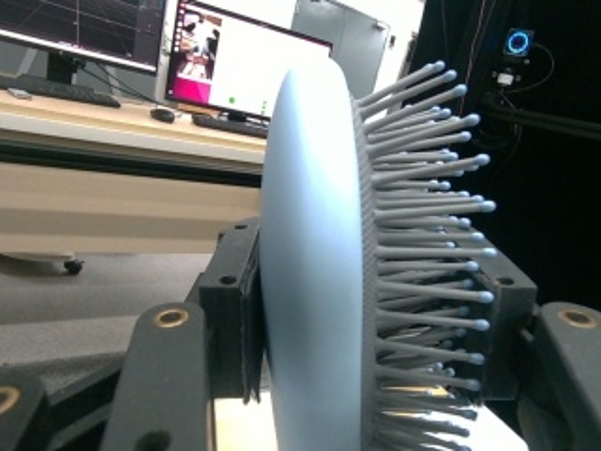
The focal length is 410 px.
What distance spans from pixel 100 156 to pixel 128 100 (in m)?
0.77

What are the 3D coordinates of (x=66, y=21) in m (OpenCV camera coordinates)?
(-0.759, -0.662, 1.326)

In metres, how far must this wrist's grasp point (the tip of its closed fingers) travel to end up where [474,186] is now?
1.37

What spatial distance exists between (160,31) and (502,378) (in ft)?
5.37

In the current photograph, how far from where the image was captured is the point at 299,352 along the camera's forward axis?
7.5 centimetres

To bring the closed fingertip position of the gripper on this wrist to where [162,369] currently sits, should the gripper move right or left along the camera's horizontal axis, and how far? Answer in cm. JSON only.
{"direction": "left", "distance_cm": 3.2}

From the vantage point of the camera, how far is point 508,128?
4.123 feet

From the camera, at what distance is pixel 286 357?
0.255 ft

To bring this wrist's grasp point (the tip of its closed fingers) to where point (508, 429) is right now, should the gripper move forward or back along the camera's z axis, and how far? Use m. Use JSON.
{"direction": "forward", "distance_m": 0.364}

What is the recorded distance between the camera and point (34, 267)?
1.67m

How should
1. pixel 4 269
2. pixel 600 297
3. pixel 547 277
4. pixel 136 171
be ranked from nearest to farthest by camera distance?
1. pixel 136 171
2. pixel 600 297
3. pixel 547 277
4. pixel 4 269

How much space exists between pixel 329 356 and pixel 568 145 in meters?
1.28

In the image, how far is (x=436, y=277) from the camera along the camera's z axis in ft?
0.30

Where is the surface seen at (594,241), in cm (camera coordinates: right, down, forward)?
(77.2, 4.2, 105.0)

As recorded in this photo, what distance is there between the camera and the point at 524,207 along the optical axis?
1.23 meters

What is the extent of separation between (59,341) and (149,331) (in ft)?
4.98

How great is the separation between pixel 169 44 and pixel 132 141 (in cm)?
52.7

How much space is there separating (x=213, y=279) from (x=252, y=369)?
0.02 meters

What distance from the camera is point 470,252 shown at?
0.09 metres

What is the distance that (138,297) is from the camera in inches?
65.48

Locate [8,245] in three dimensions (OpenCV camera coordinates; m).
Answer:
(-0.828, 0.056, 1.160)

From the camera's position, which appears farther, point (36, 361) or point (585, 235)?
point (36, 361)

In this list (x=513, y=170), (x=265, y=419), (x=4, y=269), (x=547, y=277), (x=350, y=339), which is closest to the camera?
(x=350, y=339)

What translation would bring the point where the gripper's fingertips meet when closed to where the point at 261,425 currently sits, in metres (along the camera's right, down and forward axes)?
(-0.051, 0.200, 0.308)

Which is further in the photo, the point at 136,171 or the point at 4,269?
the point at 4,269

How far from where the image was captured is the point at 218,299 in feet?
0.27

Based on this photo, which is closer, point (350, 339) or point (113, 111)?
point (350, 339)
